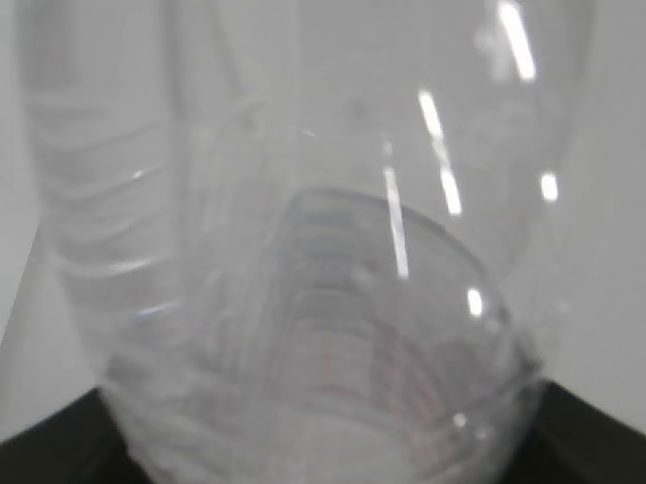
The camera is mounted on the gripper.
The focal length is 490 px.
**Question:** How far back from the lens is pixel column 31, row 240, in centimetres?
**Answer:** 40.1 centimetres or so.

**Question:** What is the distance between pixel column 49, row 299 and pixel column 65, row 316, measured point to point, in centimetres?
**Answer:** Just about 2.0 centimetres.

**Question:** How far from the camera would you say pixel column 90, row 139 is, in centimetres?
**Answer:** I'd say 37.2 centimetres.

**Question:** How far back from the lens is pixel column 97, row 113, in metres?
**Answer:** That's 0.372 metres.

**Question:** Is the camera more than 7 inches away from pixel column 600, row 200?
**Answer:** yes

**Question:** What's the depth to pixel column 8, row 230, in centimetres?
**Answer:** Its depth is about 37.3 centimetres.

